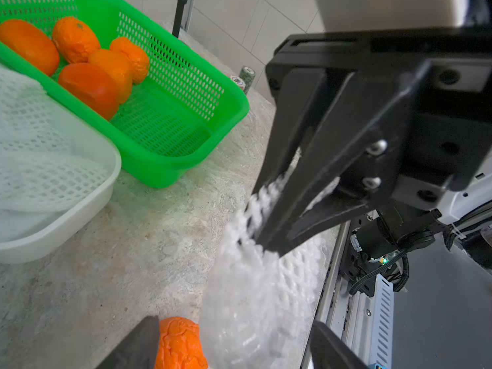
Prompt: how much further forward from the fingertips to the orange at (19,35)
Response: 30.0 centimeters or so.

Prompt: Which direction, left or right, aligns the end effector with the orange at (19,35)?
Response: From what I can see, left.

